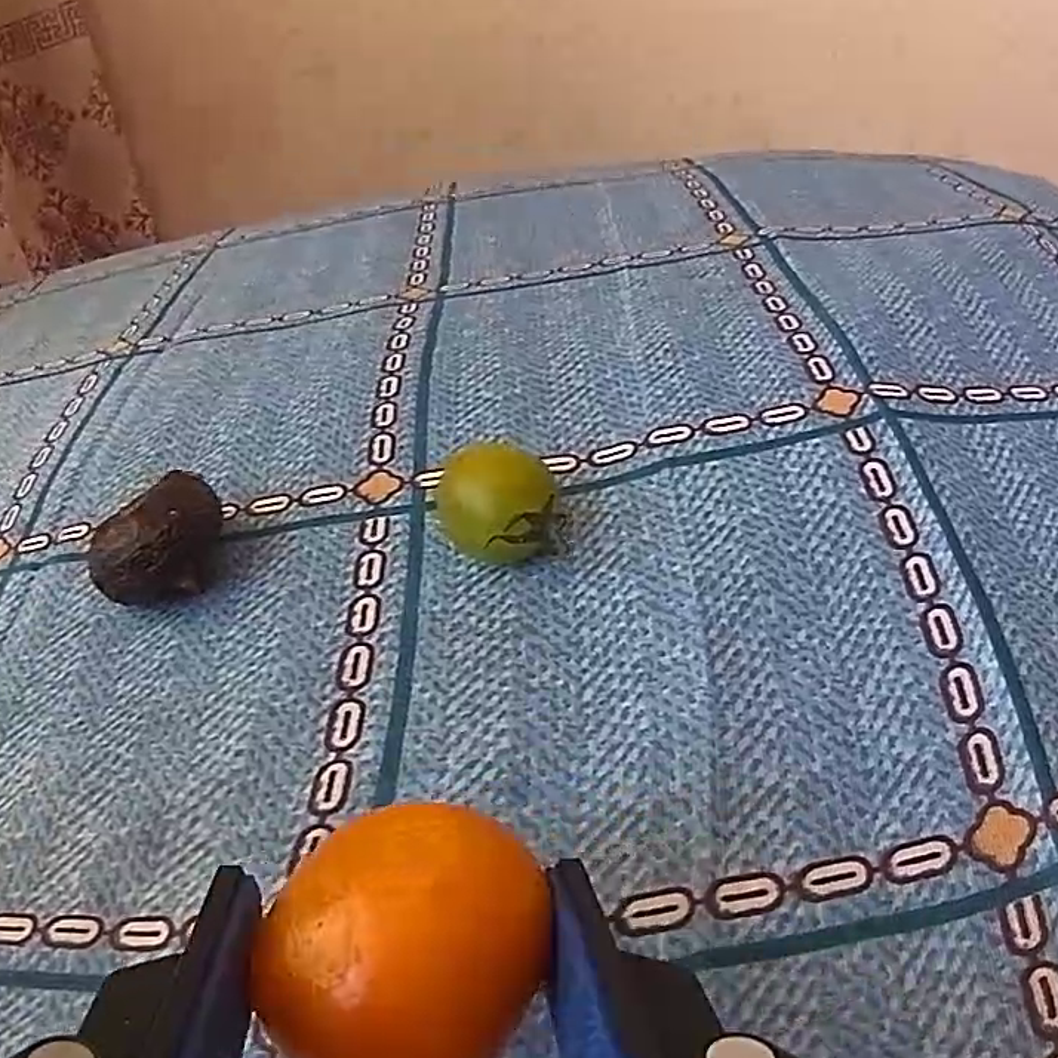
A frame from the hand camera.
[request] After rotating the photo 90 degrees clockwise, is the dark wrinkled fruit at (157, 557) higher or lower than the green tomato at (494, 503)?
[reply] Higher
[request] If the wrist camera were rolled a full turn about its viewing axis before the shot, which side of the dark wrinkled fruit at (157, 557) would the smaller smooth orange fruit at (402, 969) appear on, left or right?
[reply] Right
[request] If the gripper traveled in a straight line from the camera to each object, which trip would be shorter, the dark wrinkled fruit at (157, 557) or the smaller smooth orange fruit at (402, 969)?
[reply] The smaller smooth orange fruit
